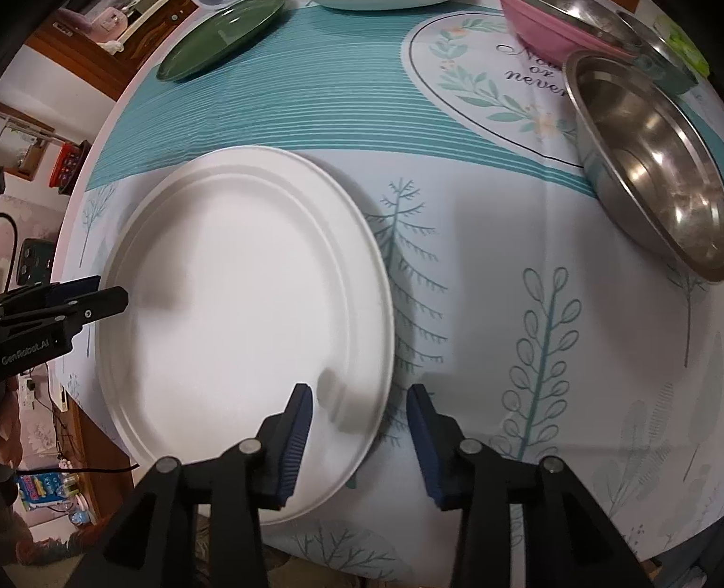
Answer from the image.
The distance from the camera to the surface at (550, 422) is 4.3 inches.
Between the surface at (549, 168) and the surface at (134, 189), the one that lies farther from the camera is the surface at (134, 189).
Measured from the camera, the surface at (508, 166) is 5.1 inches away.
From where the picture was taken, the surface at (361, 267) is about 4.7 inches away.
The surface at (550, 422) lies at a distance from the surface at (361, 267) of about 4.7 inches.
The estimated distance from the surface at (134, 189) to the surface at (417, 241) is 10.0 inches.
